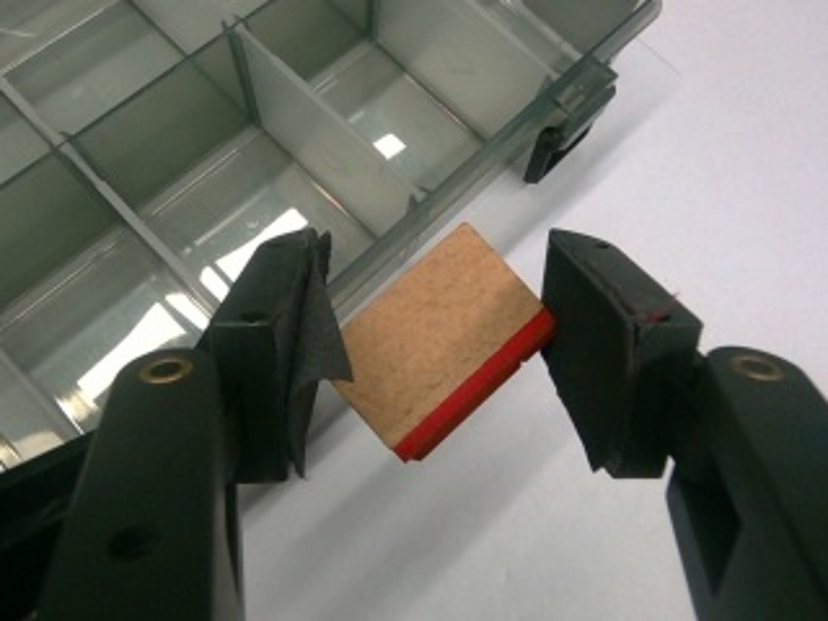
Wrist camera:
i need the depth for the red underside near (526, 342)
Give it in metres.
~0.088 metres
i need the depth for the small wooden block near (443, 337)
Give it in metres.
~0.087 metres
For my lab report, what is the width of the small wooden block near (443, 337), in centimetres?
~2.2 centimetres
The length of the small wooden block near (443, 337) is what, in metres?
~0.032 metres
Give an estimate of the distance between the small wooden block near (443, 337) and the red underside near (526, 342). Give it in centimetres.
~1.3 centimetres
